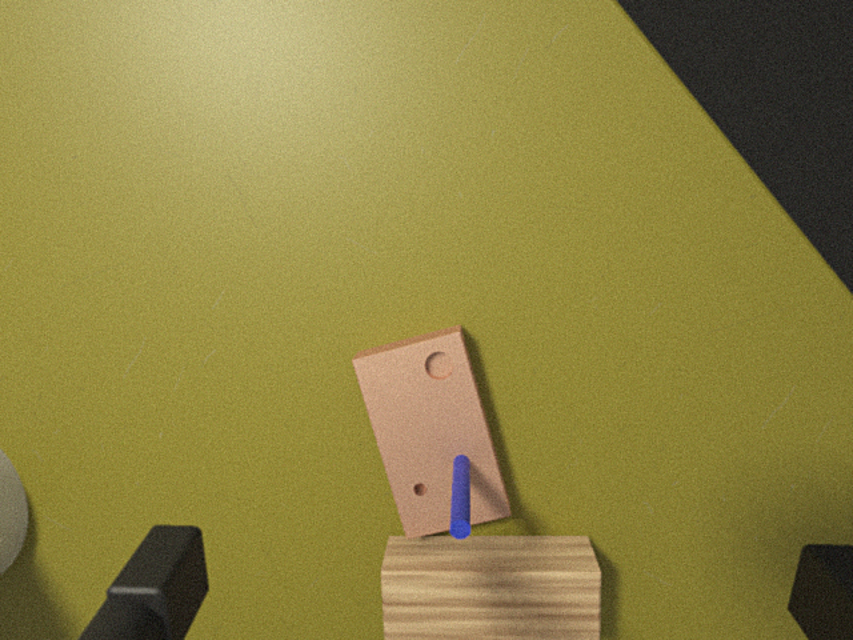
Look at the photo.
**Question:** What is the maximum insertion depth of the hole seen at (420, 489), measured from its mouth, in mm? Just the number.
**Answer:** 6

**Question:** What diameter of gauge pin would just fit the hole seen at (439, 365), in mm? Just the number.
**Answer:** 11

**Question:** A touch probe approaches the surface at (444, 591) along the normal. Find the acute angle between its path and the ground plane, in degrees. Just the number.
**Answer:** 90

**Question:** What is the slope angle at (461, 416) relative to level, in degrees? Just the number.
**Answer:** 0

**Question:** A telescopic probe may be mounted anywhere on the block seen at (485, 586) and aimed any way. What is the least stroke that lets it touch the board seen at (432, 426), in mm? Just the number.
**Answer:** 6

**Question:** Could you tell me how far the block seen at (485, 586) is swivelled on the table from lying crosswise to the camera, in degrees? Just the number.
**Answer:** 2

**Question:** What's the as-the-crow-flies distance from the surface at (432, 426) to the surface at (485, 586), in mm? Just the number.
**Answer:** 66

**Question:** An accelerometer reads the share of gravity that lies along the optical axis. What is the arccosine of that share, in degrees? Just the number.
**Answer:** 11

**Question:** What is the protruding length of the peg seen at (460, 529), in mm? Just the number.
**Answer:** 53

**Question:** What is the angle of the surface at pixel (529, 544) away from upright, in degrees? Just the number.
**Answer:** 0

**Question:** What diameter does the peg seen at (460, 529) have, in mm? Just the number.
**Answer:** 7

